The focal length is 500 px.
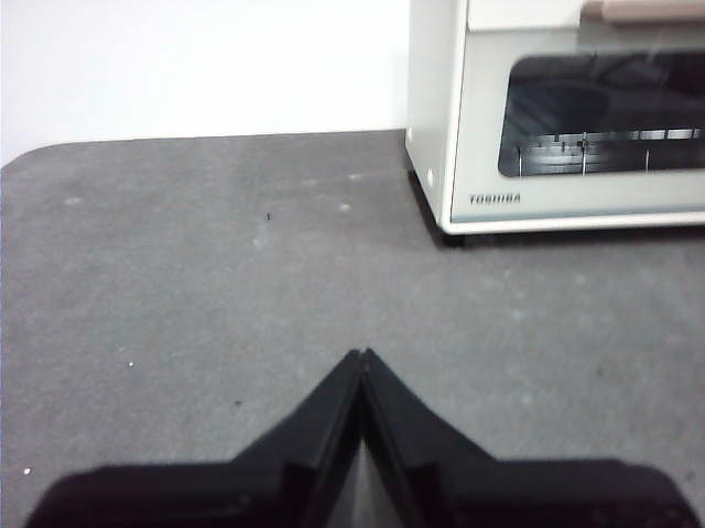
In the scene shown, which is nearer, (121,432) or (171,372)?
(121,432)

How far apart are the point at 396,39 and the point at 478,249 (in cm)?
36.3

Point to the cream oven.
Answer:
[551,110]

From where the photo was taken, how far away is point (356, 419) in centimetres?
10.9

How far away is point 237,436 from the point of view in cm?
26.6

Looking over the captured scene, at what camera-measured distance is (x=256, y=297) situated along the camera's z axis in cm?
37.4

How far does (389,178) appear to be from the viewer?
56.7cm

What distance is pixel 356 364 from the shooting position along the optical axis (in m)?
0.119

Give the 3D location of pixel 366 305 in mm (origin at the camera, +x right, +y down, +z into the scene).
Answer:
(4, 30, 365)

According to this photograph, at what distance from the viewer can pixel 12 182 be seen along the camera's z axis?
569 mm

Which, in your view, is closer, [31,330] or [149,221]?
[31,330]

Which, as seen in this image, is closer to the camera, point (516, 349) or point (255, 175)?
point (516, 349)

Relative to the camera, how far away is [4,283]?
393 millimetres

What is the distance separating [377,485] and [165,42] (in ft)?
2.200

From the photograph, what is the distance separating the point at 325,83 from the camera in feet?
2.216

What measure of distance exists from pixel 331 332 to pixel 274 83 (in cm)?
45.0

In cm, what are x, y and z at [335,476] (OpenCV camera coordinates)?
(-0.4, 3.7, 8.7)

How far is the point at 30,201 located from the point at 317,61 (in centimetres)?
37.7
